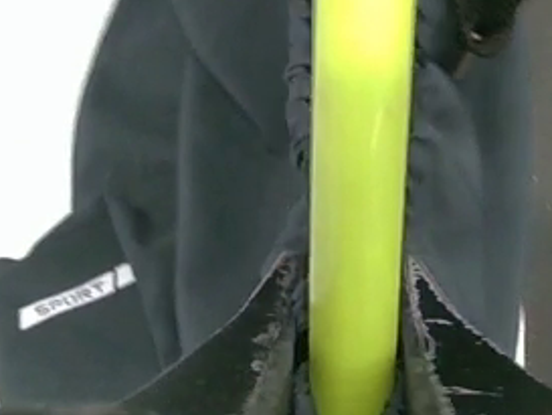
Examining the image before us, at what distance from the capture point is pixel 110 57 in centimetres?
36.0

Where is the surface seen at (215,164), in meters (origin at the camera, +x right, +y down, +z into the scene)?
(-0.022, -0.016, 0.299)

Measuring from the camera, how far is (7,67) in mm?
391

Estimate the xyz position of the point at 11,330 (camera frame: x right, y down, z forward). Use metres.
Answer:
(-0.106, 0.050, 0.334)

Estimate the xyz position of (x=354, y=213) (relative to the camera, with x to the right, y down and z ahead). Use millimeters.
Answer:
(10, 1, 98)

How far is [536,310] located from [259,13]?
169 mm

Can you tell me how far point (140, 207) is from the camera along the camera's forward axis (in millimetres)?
333

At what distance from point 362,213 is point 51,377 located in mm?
264

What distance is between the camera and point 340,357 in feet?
0.345

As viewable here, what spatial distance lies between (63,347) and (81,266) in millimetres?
33

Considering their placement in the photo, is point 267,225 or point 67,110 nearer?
point 267,225

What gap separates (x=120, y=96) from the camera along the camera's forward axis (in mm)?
352

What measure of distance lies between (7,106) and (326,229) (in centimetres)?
32.2

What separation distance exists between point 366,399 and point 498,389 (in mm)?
27

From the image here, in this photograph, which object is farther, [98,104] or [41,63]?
[41,63]

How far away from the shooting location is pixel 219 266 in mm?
295

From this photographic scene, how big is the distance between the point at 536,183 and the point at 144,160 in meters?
0.168

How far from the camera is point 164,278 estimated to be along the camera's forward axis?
315 mm

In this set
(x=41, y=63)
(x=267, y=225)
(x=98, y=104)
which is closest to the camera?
(x=267, y=225)

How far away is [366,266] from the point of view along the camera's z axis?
0.329 feet

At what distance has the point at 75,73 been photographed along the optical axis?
1.251ft

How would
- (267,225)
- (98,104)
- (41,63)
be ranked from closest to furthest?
(267,225) < (98,104) < (41,63)

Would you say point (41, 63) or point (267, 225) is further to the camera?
point (41, 63)
